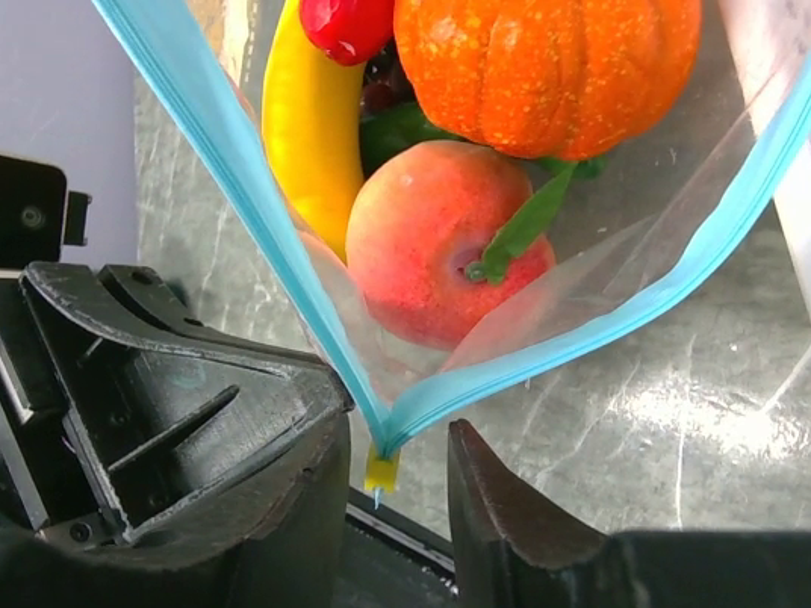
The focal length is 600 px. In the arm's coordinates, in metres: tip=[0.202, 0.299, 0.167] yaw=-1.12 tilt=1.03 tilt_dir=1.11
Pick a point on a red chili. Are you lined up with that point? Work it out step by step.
Red chili: pixel (350, 31)
Spot straight below the gripper: (396, 433)
Error right in the picture ≈ -0.038 m
Error up in the picture ≈ 0.112 m
Picture right, in the arm's axes = (cos(yaw), sin(yaw)) = (cos(-1.12), sin(-1.12)) = (0.436, -0.900)
Picture up, in the arm's axes = (-sin(yaw), cos(yaw)) = (0.900, 0.436)
Move = error right * picture right + error up * picture up = -0.038 * (0.436, -0.900) + 0.112 * (0.900, 0.436) = (0.084, 0.083) m
Goal = tip + move = (0.202, 0.299) + (0.084, 0.083) = (0.286, 0.382) m
Length of the move = sqrt(0.084^2 + 0.083^2) = 0.118 m
Lined up (within 0.02 m)? 0.118 >= 0.02, so no
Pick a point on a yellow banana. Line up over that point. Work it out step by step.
Yellow banana: pixel (309, 99)
Spot straight below the gripper: (396, 433)
Error right in the picture ≈ -0.070 m
Error up in the picture ≈ 0.101 m
Picture right, in the arm's axes = (cos(yaw), sin(yaw)) = (cos(-1.12), sin(-1.12)) = (0.436, -0.900)
Picture up, in the arm's axes = (-sin(yaw), cos(yaw)) = (0.900, 0.436)
Move = error right * picture right + error up * picture up = -0.070 * (0.436, -0.900) + 0.101 * (0.900, 0.436) = (0.060, 0.107) m
Goal = tip + move = (0.202, 0.299) + (0.060, 0.107) = (0.262, 0.406) m
Length of the move = sqrt(0.060^2 + 0.107^2) = 0.123 m
Lined up to begin with (within 0.02 m)? 0.123 >= 0.02, so no
